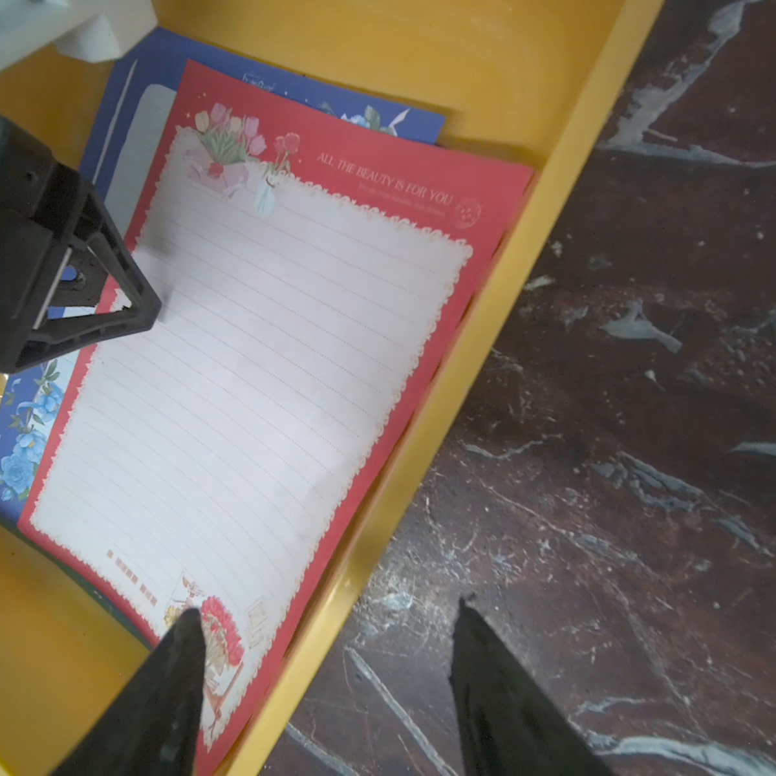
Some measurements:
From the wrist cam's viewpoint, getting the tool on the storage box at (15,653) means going down.
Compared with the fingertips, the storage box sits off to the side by 14.6 centimeters to the left.
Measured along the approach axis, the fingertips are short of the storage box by 6.5 centimeters.
